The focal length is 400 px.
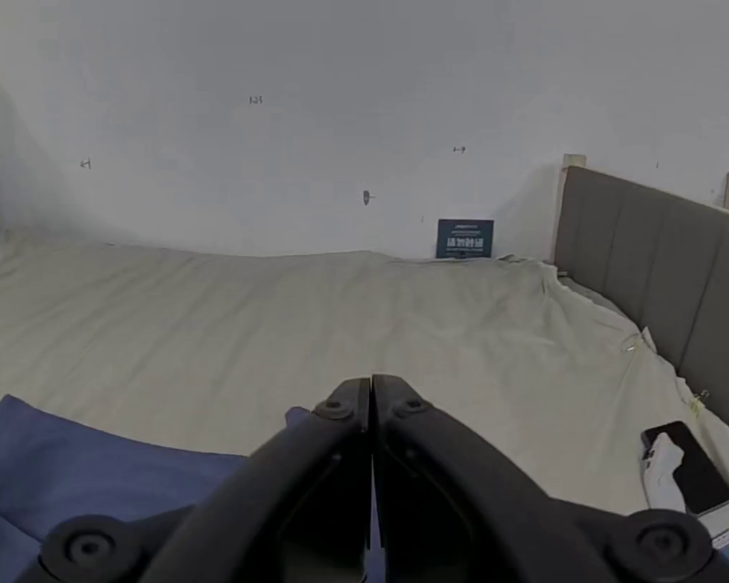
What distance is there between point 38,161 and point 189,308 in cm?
101.5

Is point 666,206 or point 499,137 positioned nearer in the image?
point 666,206

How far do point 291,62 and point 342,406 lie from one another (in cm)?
116.1

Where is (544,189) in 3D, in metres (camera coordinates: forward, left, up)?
(1.154, -0.566, 0.303)

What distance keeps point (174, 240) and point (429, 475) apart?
1.347 m

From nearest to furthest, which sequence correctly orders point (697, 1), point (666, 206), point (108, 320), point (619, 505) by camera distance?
point (619, 505)
point (666, 206)
point (108, 320)
point (697, 1)

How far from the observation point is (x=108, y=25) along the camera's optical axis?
3.117 feet

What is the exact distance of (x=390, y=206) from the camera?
3.898ft

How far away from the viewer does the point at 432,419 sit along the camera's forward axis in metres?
0.088

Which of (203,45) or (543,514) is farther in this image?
(203,45)

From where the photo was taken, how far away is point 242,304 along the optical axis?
0.873 meters

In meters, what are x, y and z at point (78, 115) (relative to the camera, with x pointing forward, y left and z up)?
(1.072, 1.000, 0.545)

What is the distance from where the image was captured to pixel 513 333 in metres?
0.763

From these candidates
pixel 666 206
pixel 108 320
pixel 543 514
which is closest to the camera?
pixel 543 514

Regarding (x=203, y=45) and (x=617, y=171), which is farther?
(x=617, y=171)

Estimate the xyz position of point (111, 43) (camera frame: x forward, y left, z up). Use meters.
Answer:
(0.976, 0.851, 0.756)

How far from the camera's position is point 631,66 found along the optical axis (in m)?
0.973

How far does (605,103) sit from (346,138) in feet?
2.764

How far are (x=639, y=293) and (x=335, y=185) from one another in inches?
33.88

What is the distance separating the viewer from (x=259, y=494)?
0.065 metres

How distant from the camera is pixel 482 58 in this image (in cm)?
99.8

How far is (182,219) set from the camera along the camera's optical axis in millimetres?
1214

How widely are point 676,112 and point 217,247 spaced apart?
64.73 inches
